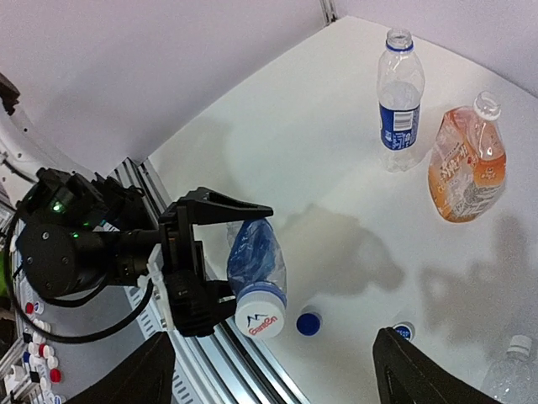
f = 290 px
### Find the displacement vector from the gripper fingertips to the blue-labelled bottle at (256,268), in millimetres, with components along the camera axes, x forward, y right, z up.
(120, -11, 1)

